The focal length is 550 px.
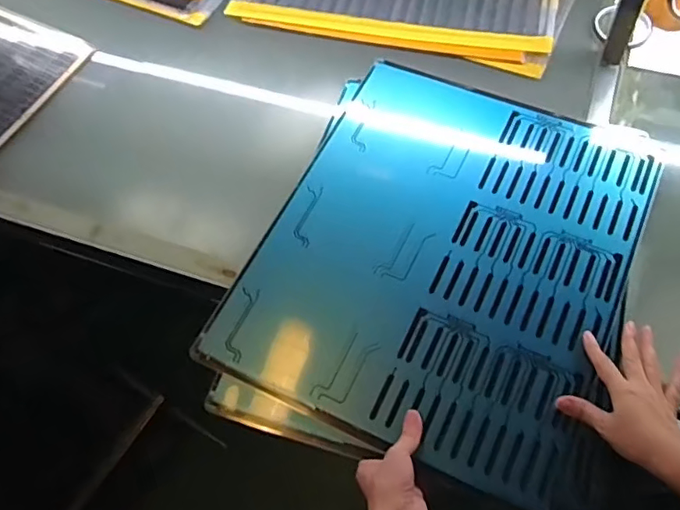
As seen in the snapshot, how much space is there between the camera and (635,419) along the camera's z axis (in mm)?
513

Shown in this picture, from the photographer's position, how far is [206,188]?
2.771 ft

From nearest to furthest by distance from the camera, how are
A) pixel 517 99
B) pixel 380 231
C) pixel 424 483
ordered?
pixel 424 483
pixel 380 231
pixel 517 99

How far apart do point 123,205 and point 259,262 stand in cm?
22.9

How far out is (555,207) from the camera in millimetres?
687

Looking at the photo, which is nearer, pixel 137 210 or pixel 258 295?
pixel 258 295

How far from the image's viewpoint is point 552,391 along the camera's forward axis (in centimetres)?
59.0

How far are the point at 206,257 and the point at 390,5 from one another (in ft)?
1.67

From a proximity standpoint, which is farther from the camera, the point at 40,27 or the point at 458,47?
the point at 40,27

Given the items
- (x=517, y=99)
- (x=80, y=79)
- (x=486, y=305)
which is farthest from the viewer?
(x=80, y=79)

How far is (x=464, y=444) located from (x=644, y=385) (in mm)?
198

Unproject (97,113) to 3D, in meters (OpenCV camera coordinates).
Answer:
(-0.369, -0.219, 0.906)

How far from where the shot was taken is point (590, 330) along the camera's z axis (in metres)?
0.61

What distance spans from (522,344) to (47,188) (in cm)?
68.8

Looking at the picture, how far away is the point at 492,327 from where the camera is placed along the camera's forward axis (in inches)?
24.87

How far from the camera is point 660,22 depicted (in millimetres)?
814

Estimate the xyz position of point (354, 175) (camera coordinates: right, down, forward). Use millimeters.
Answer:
(22, -108, 748)

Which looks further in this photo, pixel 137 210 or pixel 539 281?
pixel 137 210

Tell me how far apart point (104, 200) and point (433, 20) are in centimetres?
56.4

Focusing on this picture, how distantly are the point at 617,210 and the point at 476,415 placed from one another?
1.042 ft

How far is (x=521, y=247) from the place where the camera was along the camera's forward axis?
669mm

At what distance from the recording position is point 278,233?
0.73 meters

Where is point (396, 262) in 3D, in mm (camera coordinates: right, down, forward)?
(73, 10, 685)
